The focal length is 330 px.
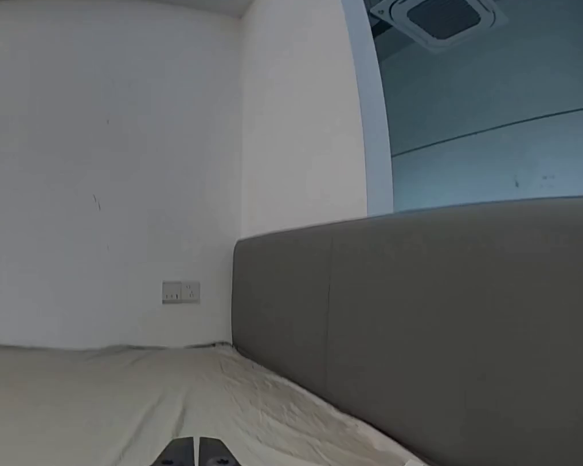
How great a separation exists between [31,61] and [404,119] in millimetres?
6117

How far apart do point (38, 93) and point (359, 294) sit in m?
1.586

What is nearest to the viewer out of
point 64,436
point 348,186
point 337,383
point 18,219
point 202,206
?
point 64,436

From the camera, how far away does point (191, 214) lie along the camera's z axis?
1.480 metres

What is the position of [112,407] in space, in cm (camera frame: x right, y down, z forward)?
(-43.6, 43.4, 64.2)

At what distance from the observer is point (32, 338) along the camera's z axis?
3.368 ft

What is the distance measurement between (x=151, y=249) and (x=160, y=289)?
0.621ft

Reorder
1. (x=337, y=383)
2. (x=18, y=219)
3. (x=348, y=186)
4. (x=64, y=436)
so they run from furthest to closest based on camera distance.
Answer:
(x=18, y=219), (x=348, y=186), (x=337, y=383), (x=64, y=436)

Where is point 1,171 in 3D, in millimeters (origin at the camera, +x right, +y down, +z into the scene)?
(-1220, -349, 1025)

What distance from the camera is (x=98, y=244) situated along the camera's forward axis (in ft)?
4.057

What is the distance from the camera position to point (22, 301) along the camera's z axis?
1024 mm

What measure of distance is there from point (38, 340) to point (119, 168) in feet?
2.842

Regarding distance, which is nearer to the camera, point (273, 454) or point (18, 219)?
point (273, 454)

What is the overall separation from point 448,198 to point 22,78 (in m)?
5.635

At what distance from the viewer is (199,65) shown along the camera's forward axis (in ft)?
5.204

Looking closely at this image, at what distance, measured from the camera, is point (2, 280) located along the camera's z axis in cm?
98.6

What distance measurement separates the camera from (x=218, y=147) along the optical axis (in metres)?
1.588

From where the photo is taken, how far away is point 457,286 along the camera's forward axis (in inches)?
22.46

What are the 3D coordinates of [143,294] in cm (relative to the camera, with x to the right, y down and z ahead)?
(-65.3, 26.3, 132.1)

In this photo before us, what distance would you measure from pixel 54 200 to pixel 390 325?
1.362 m

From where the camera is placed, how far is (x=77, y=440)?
459 mm

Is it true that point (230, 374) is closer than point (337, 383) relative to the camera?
No

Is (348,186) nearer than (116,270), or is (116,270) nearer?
(348,186)
